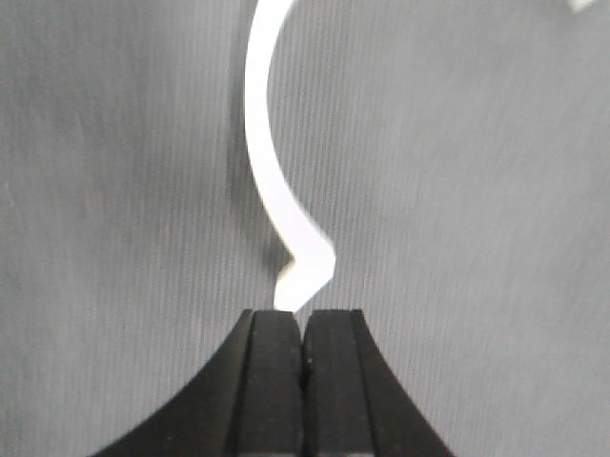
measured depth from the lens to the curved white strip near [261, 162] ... 17.9 cm
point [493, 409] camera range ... 20.8 cm
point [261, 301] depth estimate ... 19.2 cm
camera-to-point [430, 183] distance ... 20.1 cm
